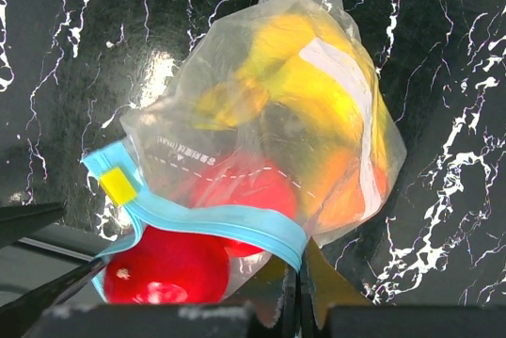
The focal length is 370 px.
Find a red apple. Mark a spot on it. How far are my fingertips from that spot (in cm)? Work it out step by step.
Where the fingertips would meet: at (297, 241), depth: about 14.9 cm
Red apple: at (171, 268), depth: about 20.9 cm
Ahead = object depth - fingertip depth = 20.9 - 14.9 = 6.0 cm
Right of the fingertips: about -7.2 cm
Down from the fingertips: about 2.4 cm
Total distance = sqrt(ahead^2 + right^2 + down^2) = sqrt(6.0^2 + (-7.2)^2 + 2.4^2) = 9.7 cm
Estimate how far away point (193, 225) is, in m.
0.130
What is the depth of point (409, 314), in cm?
3.4
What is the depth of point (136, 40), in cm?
34.1
